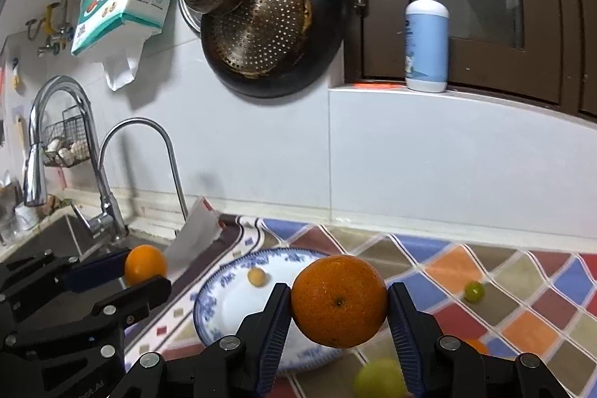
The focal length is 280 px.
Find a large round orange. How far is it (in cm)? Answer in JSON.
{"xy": [339, 294], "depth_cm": 10.7}
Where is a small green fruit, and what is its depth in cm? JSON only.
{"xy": [379, 385], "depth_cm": 20.5}
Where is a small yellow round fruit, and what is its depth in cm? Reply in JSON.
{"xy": [257, 278], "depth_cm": 35.9}
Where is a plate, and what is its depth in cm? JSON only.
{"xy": [227, 296], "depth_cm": 34.0}
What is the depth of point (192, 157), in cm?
46.5
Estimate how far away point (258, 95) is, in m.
0.372
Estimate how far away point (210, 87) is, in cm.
39.4
